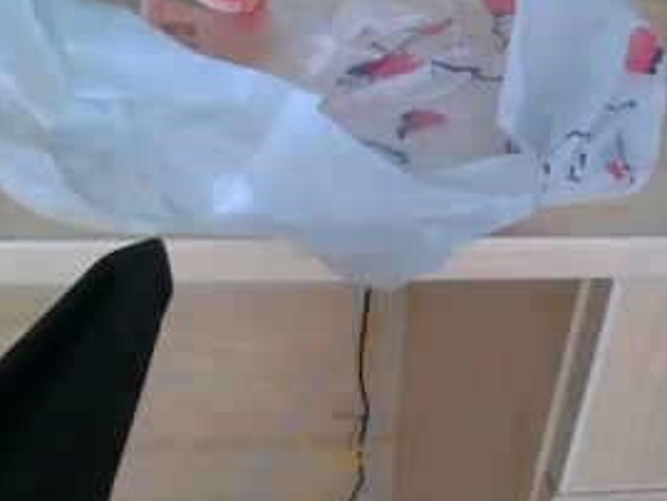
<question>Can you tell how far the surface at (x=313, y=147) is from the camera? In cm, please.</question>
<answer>22.0</answer>
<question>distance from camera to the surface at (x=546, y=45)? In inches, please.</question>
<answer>13.6</answer>
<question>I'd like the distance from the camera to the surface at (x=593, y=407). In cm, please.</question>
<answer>34.9</answer>
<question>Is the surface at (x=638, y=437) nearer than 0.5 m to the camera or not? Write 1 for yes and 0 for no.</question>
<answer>1</answer>
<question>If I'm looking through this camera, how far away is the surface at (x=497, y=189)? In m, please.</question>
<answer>0.261</answer>
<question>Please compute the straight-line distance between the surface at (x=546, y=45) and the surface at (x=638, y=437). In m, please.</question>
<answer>0.185</answer>
